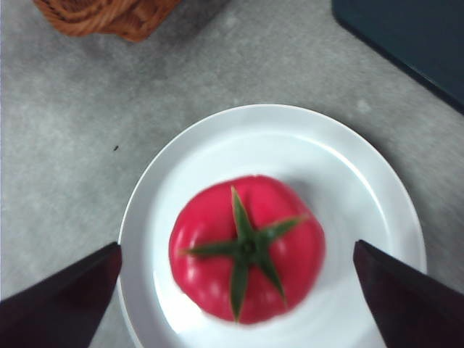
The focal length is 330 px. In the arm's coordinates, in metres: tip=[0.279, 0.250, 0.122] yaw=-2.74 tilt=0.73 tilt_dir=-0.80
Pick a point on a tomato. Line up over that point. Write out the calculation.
Tomato: at (246, 250)
Going straight down, the gripper lands at: (259, 256)
Offset right in the image: about -0.006 m
Offset up in the image: about 0.003 m
Image right, in the arm's axes = (cos(yaw), sin(yaw)) = (cos(-2.74), sin(-2.74)) = (-0.920, -0.391)
Image up, in the arm's axes = (-sin(yaw), cos(yaw)) = (0.391, -0.920)
Move = offset right * image right + offset up * image up = -0.006 * (-0.920, -0.391) + 0.003 * (0.391, -0.920) = (0.007, 0.000) m
Goal = tip + move = (0.279, 0.250) + (0.007, 0.000) = (0.286, 0.250) m
Distance to move = sqrt(0.007^2 + 0.000^2) = 0.007 m
Lined up before moving (within 0.02 m)? 0.007 < 0.02, so yes
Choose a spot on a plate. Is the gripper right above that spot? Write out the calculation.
Plate: at (348, 188)
Going straight down, the gripper lands at: (259, 256)
Offset right in the image: about 0.043 m
Offset up in the image: about 0.044 m
Image right, in the arm's axes = (cos(yaw), sin(yaw)) = (cos(-2.74), sin(-2.74)) = (-0.920, -0.391)
Image up, in the arm's axes = (-sin(yaw), cos(yaw)) = (0.391, -0.920)
Move = offset right * image right + offset up * image up = 0.043 * (-0.920, -0.391) + 0.044 * (0.391, -0.920) = (-0.022, -0.057) m
Goal = tip + move = (0.279, 0.250) + (-0.022, -0.057) = (0.257, 0.193) m
Distance to move = sqrt((-0.022)^2 + (-0.057)^2) = 0.061 m
Lined up (within 0.02 m)? 0.061 >= 0.02, so no
